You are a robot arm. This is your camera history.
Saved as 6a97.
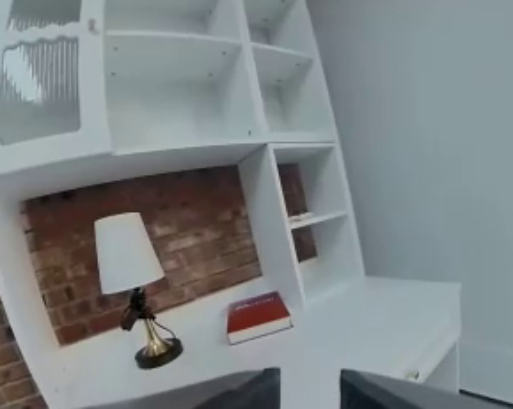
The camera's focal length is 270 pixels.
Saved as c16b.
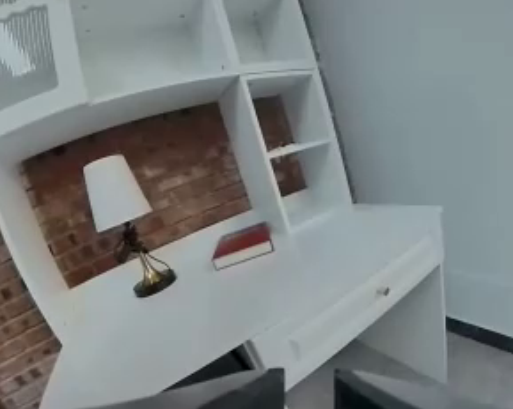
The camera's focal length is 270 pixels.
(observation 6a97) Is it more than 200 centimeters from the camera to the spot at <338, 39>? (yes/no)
no
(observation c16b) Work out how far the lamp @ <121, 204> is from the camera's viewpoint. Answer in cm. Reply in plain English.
Around 68.8 centimeters.
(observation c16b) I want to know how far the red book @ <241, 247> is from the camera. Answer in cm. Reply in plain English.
76.6 centimeters, roughly.
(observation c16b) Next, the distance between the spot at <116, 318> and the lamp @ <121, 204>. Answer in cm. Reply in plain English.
That's roughly 28.9 centimeters.
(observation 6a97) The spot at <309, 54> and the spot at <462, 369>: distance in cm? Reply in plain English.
Straight line: 149.2 centimeters.
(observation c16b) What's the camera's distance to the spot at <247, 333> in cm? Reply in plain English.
Approximately 41.5 centimeters.
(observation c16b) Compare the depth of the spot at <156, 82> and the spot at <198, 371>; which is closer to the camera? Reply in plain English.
Going with the spot at <198, 371>.
